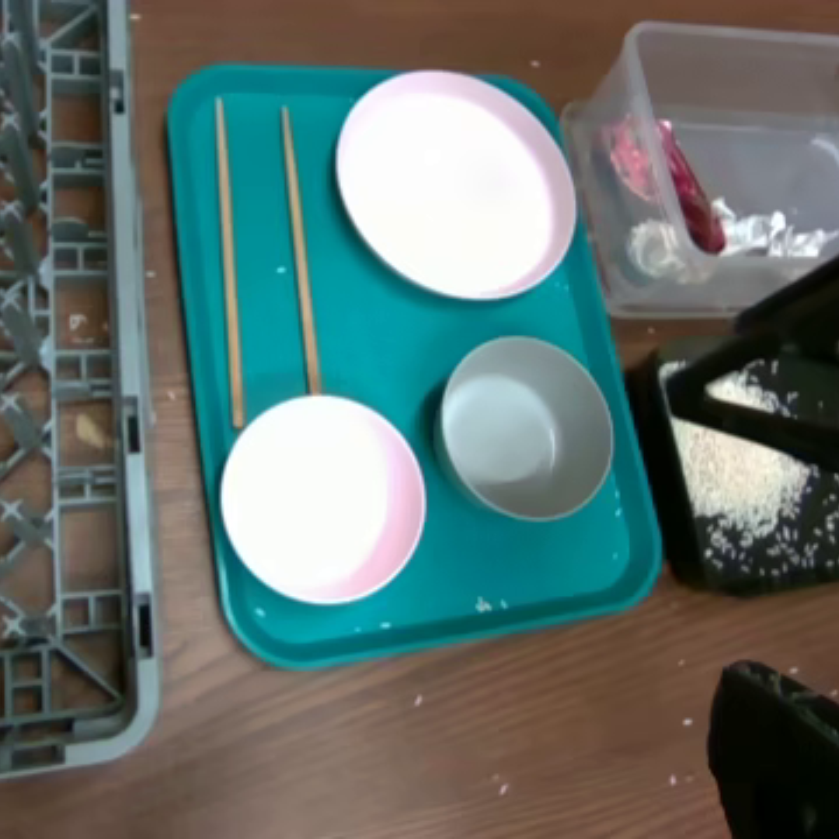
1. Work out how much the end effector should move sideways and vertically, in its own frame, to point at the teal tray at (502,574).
Shift 0.099 m to the right and 0.240 m down.
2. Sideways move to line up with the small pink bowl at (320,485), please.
0.019 m to the left, roughly.
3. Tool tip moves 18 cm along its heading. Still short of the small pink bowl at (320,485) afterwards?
yes
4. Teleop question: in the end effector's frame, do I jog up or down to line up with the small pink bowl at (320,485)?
It's down.
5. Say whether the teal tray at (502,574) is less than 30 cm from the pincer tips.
no
